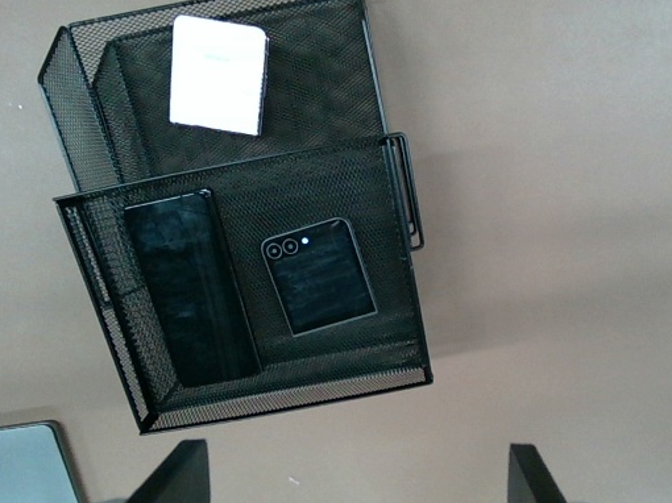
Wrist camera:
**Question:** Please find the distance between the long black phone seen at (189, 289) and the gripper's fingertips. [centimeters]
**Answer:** Around 28.5 cm, I'd say.

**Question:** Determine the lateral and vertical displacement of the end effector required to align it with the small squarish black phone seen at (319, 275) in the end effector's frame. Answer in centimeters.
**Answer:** You'd move 4.9 cm left and 2.7 cm up.

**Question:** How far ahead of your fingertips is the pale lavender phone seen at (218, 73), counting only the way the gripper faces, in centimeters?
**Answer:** That'd be 27.7 cm.

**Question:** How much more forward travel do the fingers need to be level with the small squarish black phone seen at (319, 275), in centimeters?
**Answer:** It's 24.7 cm.

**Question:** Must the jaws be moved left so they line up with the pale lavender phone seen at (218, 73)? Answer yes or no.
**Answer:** yes

